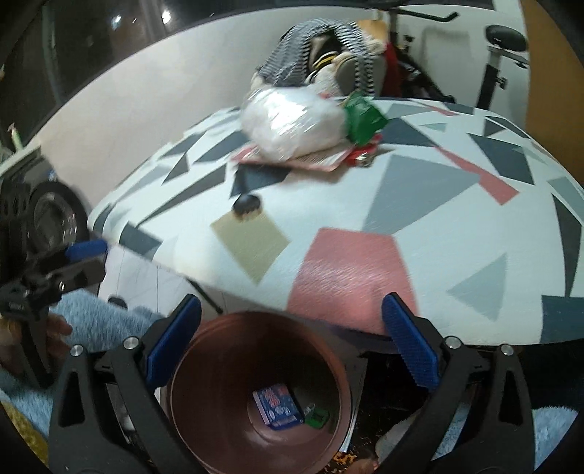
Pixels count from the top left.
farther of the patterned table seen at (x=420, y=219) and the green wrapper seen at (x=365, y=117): the green wrapper
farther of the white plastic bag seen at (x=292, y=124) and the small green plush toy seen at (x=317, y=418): the small green plush toy
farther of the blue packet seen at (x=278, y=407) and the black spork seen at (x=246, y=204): the blue packet
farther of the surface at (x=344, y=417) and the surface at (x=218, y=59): the surface at (x=218, y=59)
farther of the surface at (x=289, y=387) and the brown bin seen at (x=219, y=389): the surface at (x=289, y=387)
